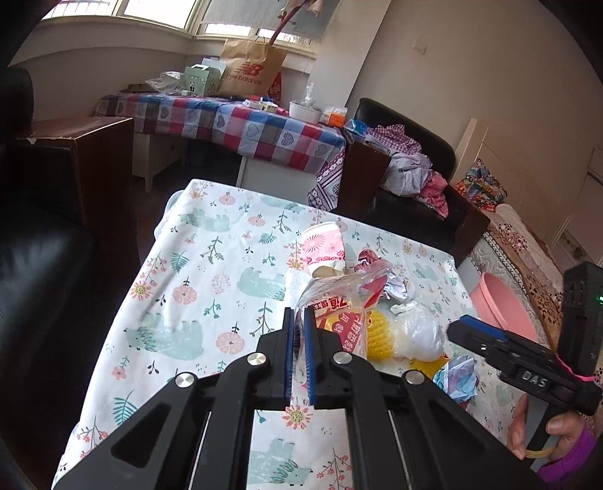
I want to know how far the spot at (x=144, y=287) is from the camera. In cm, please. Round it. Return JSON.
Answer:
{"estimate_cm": 17}
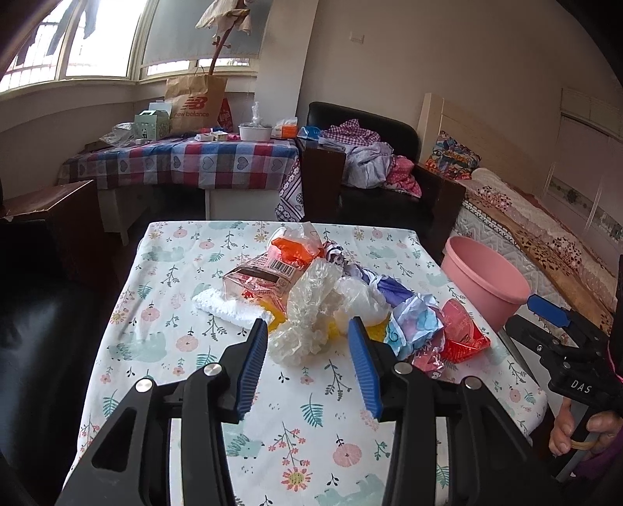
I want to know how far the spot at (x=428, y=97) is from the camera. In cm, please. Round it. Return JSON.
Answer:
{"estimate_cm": 130}
